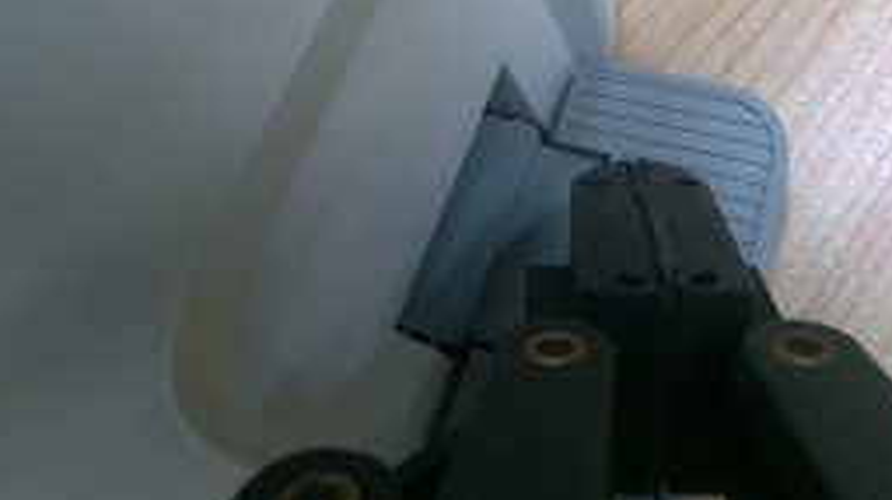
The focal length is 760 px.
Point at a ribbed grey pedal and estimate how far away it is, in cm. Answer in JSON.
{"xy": [641, 113], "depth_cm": 12.4}
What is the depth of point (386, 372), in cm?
8.8
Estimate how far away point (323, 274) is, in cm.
7.6
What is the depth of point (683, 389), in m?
0.08
